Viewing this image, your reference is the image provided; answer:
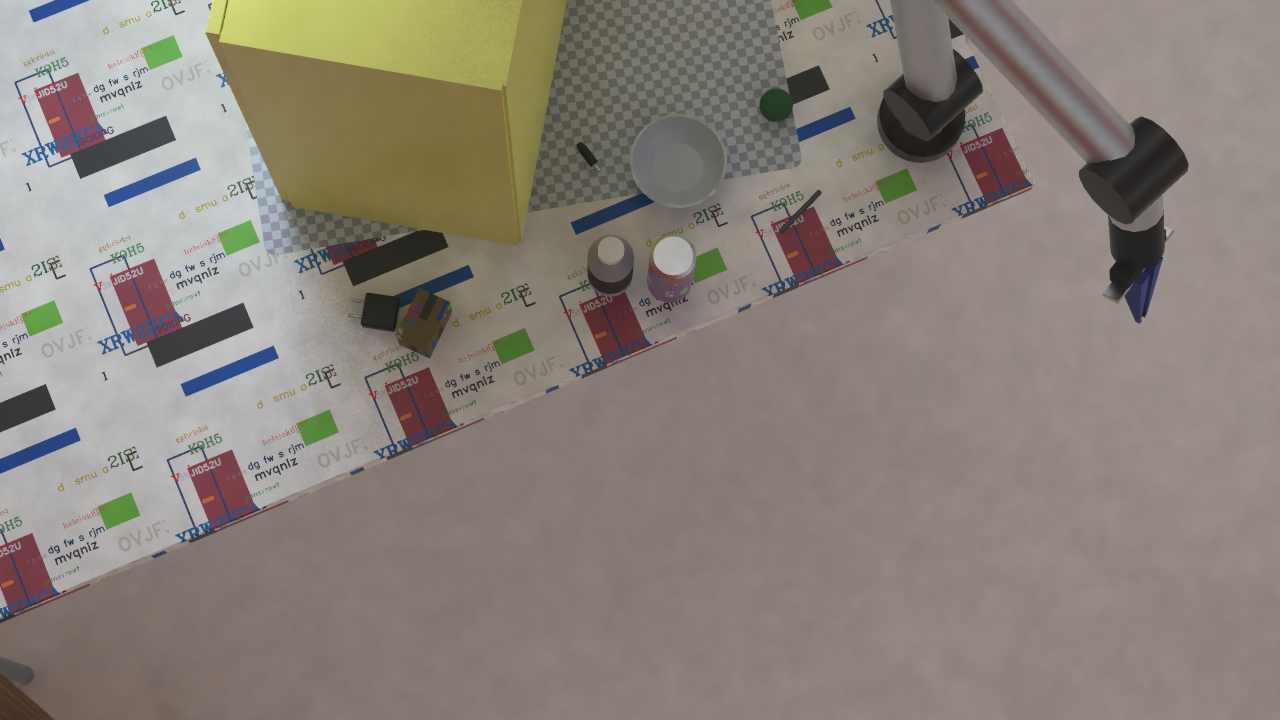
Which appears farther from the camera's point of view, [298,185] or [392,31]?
[298,185]

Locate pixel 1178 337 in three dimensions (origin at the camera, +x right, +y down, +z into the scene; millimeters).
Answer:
(799, -33, 3902)

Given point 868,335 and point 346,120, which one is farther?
point 868,335

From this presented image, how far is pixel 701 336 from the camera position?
12.752ft

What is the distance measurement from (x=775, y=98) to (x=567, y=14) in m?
0.274

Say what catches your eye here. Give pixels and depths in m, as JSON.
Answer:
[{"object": "plug", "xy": [588, 156], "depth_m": 3.110}, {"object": "box", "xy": [424, 323], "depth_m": 3.019}]

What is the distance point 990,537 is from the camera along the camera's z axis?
12.598 ft

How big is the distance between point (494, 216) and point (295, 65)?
0.506m

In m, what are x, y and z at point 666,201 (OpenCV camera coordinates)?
(0.031, -0.186, 3.091)

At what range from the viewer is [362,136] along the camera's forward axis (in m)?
2.727

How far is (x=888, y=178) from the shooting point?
312.5 cm

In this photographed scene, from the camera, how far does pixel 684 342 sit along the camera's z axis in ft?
12.745

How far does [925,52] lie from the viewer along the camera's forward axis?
2874 millimetres

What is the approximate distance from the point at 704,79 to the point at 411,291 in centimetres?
43.3

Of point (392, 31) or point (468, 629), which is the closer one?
point (392, 31)

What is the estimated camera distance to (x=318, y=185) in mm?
2974

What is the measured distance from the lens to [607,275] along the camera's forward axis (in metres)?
2.996

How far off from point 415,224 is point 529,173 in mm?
157
